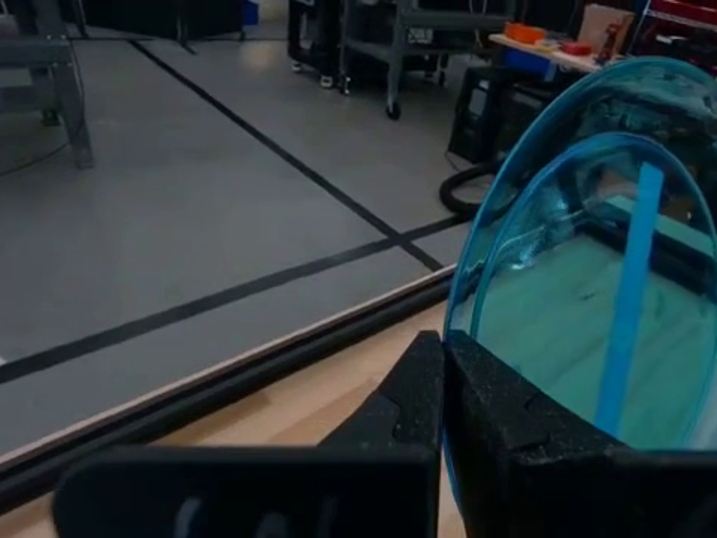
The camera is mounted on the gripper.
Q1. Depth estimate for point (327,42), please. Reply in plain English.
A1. Point (327,42) has a depth from the camera of 4.14 m.

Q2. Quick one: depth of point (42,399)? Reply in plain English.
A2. The estimated depth of point (42,399) from the camera is 1.37 m.

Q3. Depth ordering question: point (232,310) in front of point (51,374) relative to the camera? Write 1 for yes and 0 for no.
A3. 0

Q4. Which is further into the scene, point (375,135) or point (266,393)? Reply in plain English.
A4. Of point (375,135) and point (266,393), the one farther from the camera is point (375,135).

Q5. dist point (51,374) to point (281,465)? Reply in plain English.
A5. Point (51,374) and point (281,465) are 1.67 m apart.

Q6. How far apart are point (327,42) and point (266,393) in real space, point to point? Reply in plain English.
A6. The direct distance between point (327,42) and point (266,393) works out to 4.27 m.

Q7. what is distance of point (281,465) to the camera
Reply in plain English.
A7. Relative to the camera, point (281,465) sits at a depth of 0.04 m.

